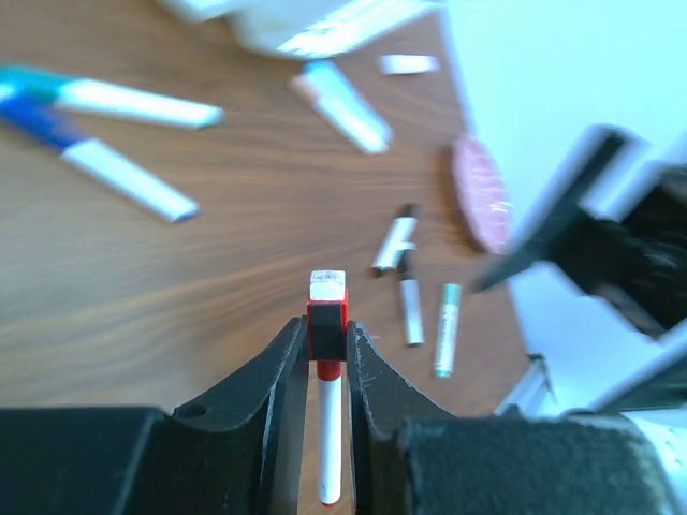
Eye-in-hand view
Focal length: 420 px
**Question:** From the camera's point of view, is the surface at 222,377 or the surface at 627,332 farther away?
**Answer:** The surface at 627,332

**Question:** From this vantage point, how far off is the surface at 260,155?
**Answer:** 33.0 centimetres

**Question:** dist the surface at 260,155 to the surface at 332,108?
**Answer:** 11.4 centimetres

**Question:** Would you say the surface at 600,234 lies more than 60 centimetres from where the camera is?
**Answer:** No

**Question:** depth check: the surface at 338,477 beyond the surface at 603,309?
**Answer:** No

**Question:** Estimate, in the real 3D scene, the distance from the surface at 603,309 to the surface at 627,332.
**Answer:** 5.0 centimetres

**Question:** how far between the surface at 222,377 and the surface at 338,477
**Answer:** 11.5 centimetres

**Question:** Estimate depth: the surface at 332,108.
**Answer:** 40.7 centimetres

